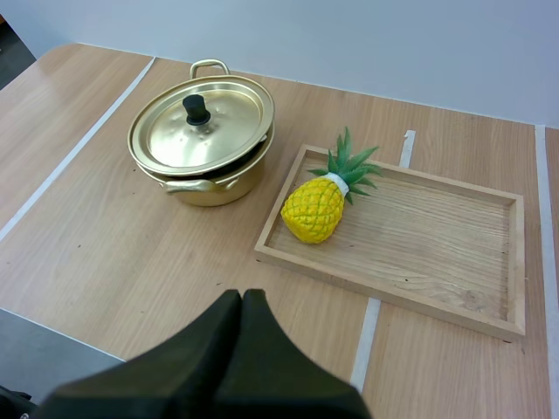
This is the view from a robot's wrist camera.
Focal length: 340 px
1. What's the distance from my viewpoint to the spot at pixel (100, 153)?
about 0.480 metres
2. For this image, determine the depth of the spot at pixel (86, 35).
about 0.611 metres
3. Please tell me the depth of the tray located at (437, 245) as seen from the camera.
about 0.364 metres
